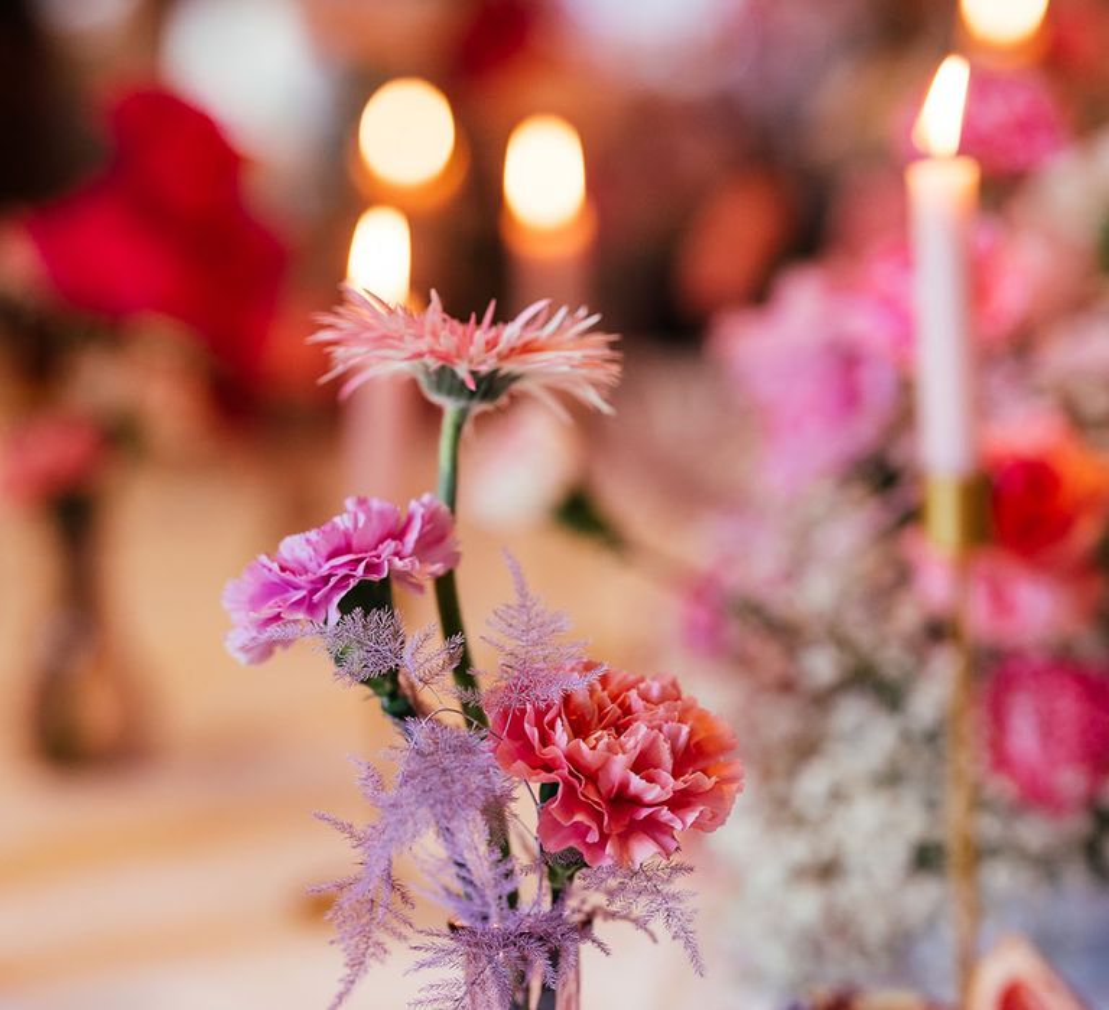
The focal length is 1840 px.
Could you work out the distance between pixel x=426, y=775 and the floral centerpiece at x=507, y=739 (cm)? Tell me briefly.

Looks like 2.4 cm.

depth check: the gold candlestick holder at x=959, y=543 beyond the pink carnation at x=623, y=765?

yes

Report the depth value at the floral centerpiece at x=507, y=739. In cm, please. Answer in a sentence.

The floral centerpiece at x=507, y=739 sits about 50.4 cm away.

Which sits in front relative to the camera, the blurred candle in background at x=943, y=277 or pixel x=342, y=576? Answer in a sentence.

That would be pixel x=342, y=576.

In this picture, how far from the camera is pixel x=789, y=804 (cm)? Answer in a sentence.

Its depth is about 84.7 cm.

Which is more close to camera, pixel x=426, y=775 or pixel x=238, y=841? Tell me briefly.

Pixel x=426, y=775, it seems.

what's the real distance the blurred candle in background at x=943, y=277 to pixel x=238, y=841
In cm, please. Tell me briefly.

Close to 55.6 cm.

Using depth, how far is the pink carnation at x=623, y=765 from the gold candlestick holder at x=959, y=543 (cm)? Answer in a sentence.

My estimate is 27.8 cm.

